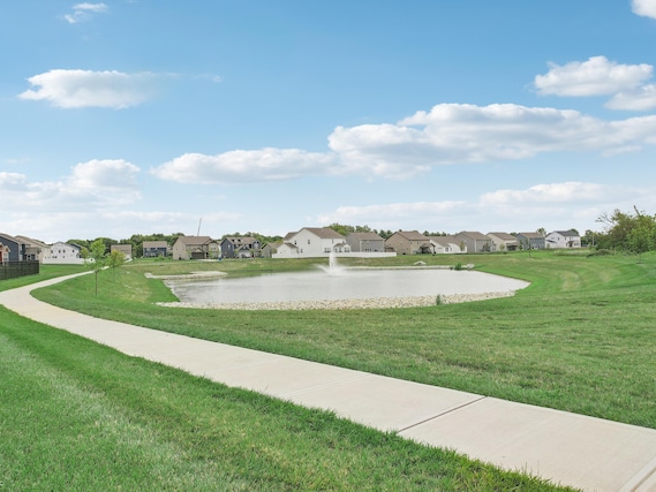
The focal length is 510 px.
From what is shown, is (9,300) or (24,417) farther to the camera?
(9,300)

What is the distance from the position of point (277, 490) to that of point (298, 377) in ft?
9.70

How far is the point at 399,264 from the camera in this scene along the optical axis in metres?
77.6

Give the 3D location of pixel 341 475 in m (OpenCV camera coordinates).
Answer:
(0.10, 1.59, 3.54)

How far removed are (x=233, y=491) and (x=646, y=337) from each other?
803 centimetres

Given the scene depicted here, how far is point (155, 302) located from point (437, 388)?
25.6m

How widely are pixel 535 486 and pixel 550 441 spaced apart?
853mm

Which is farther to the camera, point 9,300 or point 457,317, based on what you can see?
point 9,300

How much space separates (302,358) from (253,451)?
11.7ft

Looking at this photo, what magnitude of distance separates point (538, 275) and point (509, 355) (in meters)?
41.8

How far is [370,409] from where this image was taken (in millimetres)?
4986

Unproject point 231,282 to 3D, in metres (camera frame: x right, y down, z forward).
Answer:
(-8.71, 3.33, 45.98)

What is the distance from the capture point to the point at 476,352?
7783 millimetres

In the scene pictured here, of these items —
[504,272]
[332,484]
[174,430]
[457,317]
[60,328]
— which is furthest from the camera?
[504,272]

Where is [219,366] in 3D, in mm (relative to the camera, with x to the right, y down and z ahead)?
(-1489, 1666, 7026)

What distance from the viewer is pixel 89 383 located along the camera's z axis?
6.09 meters

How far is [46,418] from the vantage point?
15.6 ft

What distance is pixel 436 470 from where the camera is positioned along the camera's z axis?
358 cm

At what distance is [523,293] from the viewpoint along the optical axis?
28278mm

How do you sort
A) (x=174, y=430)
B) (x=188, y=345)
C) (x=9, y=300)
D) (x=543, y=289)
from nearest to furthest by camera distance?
(x=174, y=430) < (x=188, y=345) < (x=9, y=300) < (x=543, y=289)

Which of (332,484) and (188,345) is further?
(188,345)

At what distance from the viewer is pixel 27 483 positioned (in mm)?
3507

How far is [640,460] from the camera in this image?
3.66 metres
